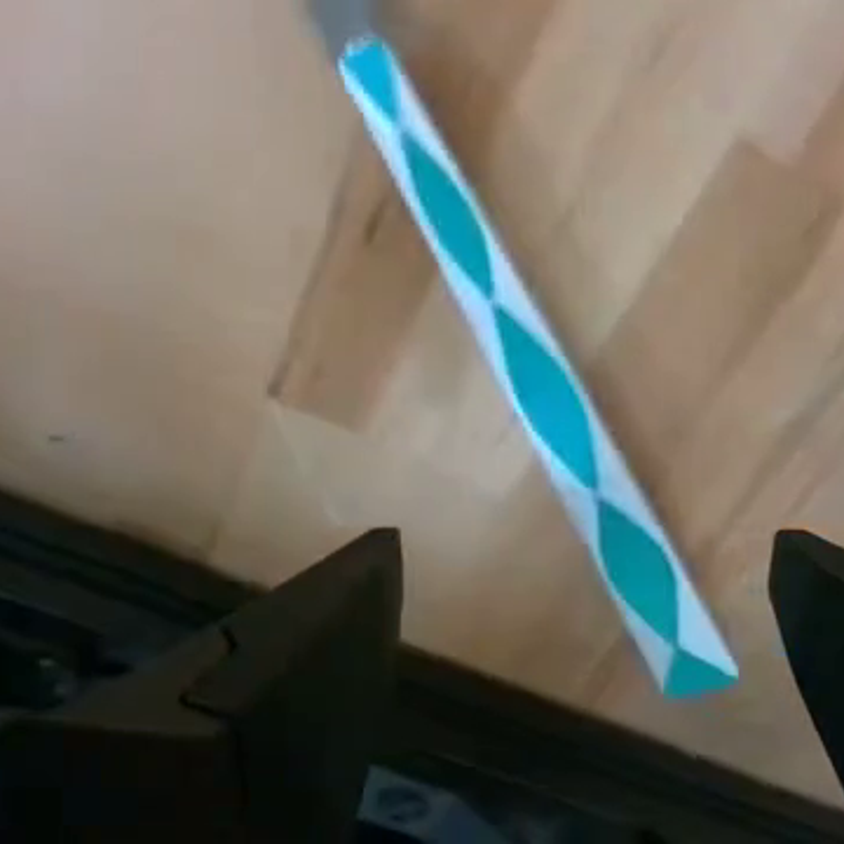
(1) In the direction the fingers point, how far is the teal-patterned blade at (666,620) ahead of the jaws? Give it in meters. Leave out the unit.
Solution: 0.020
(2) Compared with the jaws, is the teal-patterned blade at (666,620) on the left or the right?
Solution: right
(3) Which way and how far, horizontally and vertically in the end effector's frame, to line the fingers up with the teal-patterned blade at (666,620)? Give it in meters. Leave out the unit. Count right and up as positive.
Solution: (0.016, -0.023)
